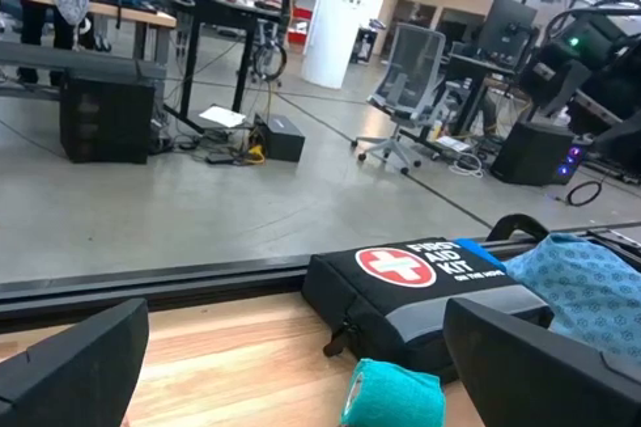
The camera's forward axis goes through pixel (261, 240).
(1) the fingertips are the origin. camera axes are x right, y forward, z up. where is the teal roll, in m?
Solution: 0.070, 0.142, -0.080
